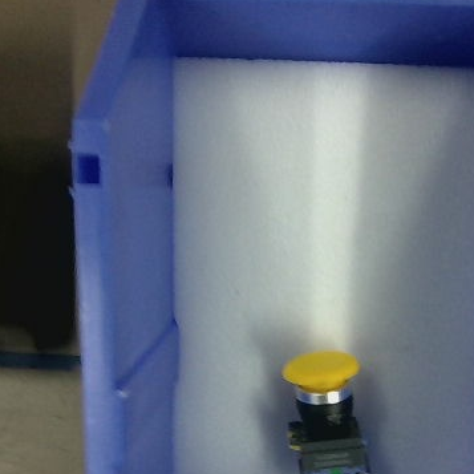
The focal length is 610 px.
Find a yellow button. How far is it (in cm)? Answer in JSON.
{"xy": [319, 372], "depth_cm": 33.2}
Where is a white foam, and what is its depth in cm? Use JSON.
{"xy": [343, 189], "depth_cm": 33.4}
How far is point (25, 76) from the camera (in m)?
0.342
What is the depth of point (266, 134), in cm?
33.1
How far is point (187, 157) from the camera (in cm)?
33.4
